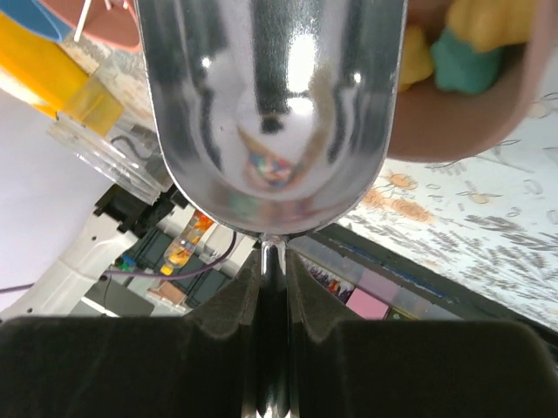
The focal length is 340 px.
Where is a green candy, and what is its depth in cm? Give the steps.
Pixel: (467, 71)
Opposite edges: (432, 54), (496, 78)
Size in the image = sqrt((496 - 432)^2 + (78 - 54)^2) = 68 px
Actual size: about 2.0 cm
Distance = focal length * actual size / size in the image = 340 * 2.0 / 68 = 10.0 cm
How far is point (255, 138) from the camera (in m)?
0.086
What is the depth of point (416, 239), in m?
0.294
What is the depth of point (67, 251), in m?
0.499
